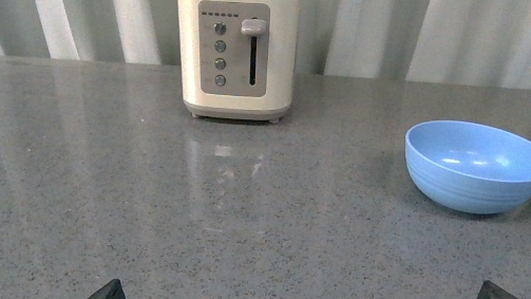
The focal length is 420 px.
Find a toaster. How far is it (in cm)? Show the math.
Pixel: (238, 7)
Opposite edges: (179, 35), (295, 44)
Size in pixels = sqrt((295 - 179)^2 + (44 - 35)^2) = 116 px
True size ≈ 14.2 cm
Distance = focal length * true size / size in pixels = 420 * 14.2 / 116 = 51.4 cm
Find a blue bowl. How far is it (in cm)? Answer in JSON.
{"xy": [481, 184], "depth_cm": 34.9}
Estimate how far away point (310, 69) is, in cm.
81.8
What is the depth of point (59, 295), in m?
0.29
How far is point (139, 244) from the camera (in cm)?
34.5
